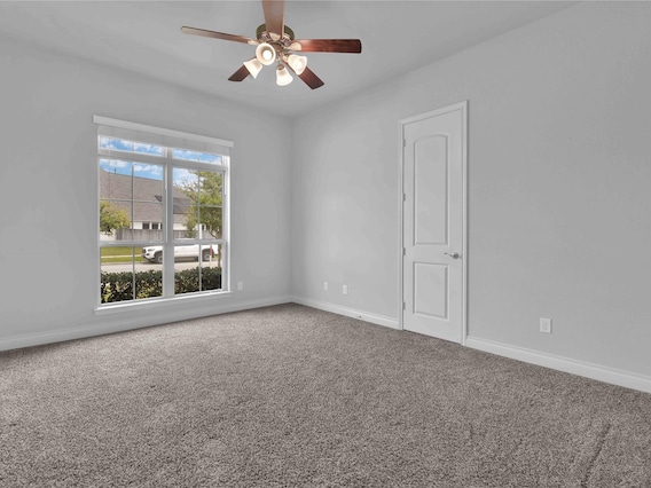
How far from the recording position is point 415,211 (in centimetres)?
393

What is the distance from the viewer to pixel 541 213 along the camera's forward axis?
300 centimetres

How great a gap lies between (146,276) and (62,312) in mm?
904

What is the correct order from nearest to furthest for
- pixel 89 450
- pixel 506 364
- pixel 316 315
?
1. pixel 89 450
2. pixel 506 364
3. pixel 316 315

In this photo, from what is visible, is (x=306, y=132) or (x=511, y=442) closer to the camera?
(x=511, y=442)

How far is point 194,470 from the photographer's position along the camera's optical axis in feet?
5.44

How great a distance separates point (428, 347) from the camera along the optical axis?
345 centimetres

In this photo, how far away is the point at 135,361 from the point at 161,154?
8.10 ft

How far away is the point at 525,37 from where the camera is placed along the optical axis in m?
3.07

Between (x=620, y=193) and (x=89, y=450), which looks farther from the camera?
(x=620, y=193)

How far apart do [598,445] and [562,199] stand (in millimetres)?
1787

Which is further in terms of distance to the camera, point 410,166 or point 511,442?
point 410,166

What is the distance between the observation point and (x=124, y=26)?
3153 mm

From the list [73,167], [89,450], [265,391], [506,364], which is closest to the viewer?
[89,450]

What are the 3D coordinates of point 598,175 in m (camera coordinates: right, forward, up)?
(2.04, 2.70, 0.51)

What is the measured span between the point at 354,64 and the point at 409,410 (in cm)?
327

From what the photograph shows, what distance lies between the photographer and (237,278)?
16.5ft

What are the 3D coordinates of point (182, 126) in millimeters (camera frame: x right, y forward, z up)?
(-1734, 4451, 1429)

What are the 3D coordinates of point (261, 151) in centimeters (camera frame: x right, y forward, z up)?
(-91, 525, 133)

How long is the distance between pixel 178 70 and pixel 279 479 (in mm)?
3988

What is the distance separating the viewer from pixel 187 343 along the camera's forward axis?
11.8 feet

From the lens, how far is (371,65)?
3.80 m

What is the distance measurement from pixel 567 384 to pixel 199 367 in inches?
110
